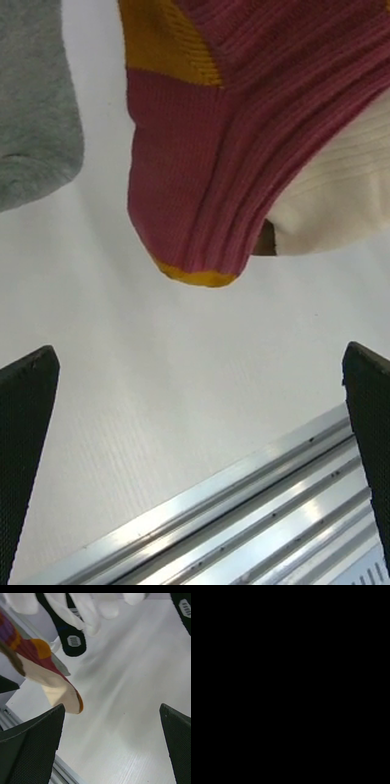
**Question:** Do I correct left or right to get aligned with the white sock at (90, 603)?
**Answer:** Left

**Question:** How much farther forward along the gripper's axis is the white sock at (90, 603) than the fingertips (mm)?
**Answer:** 105 mm

